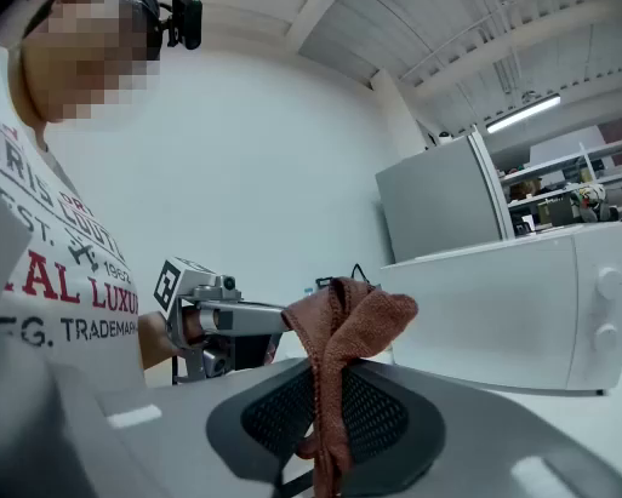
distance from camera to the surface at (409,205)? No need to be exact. approximately 32 in
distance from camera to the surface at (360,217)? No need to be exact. approximately 39 in
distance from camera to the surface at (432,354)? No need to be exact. approximately 11 in
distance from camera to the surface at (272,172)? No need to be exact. approximately 31 in
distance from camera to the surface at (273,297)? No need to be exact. approximately 27 in
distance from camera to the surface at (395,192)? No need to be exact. approximately 34 in
